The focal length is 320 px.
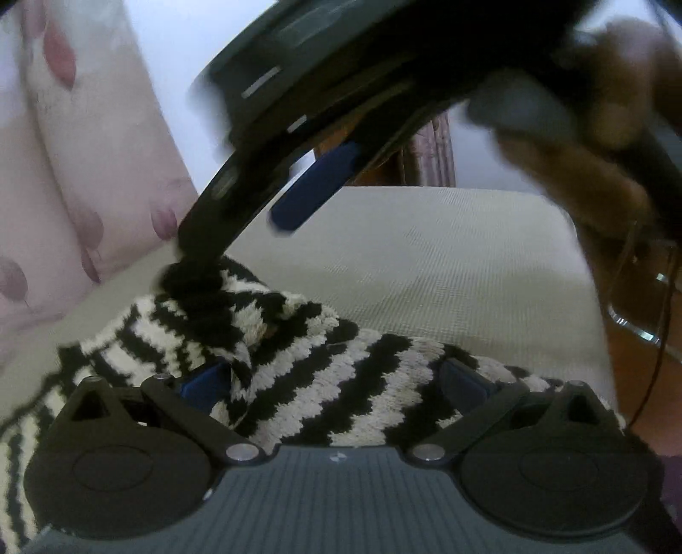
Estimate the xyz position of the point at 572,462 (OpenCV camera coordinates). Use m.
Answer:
(0.050, 0.038, 0.046)

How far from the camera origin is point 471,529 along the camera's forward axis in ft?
0.125

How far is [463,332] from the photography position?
21.1 cm

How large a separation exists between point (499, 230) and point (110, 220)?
1.832 feet

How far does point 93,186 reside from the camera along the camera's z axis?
364 millimetres

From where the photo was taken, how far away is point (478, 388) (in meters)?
0.101

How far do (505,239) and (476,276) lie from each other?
3.45 inches

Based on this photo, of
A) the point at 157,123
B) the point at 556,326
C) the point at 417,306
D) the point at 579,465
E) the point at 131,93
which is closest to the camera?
the point at 579,465

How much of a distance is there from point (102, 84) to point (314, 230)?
1.428ft

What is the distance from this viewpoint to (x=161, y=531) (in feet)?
0.112

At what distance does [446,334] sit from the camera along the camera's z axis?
8.41 inches

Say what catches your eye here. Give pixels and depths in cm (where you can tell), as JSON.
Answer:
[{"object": "striped knit garment", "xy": [342, 384]}, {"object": "beige cushion", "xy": [447, 256], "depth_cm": 30.5}]

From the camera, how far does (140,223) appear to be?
46.7 centimetres

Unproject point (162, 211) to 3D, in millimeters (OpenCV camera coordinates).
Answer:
(-318, -134, 508)

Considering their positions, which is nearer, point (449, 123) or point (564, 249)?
point (564, 249)

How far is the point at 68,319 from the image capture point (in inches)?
13.53

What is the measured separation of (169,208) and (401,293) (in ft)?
1.539

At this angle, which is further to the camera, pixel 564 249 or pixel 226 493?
pixel 564 249
